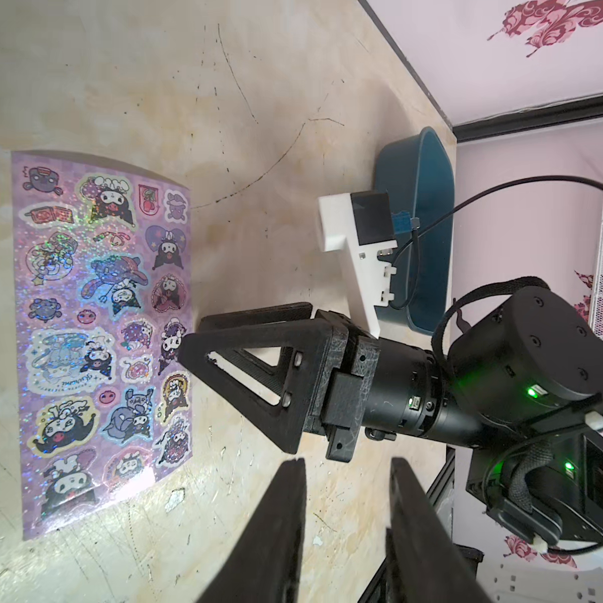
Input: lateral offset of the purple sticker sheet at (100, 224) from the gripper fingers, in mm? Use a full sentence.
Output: The side offset from the fingertips to the purple sticker sheet at (100, 224) works out to 126 mm to the left.
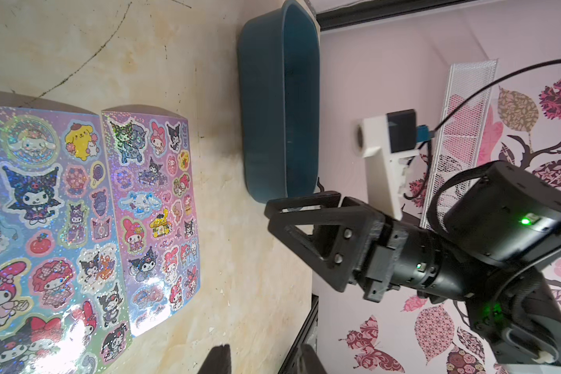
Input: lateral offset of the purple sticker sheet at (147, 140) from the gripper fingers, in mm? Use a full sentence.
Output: The side offset from the fingertips to the purple sticker sheet at (147, 140) works out to 87 mm to the left.
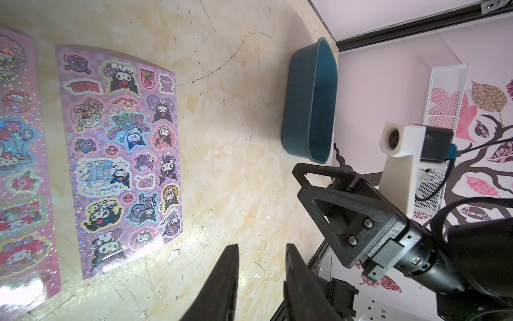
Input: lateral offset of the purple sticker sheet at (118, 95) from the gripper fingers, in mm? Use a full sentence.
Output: The side offset from the fingertips to the purple sticker sheet at (118, 95) works out to 119 mm to the left.
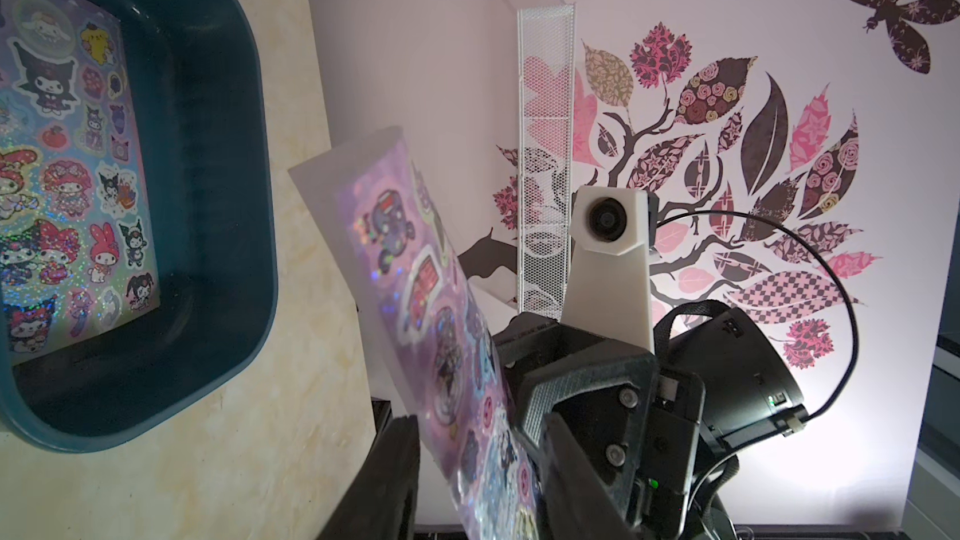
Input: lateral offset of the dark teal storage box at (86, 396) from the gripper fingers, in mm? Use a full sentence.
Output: The side offset from the fingertips to the dark teal storage box at (86, 396) works out to 198 mm to the left.
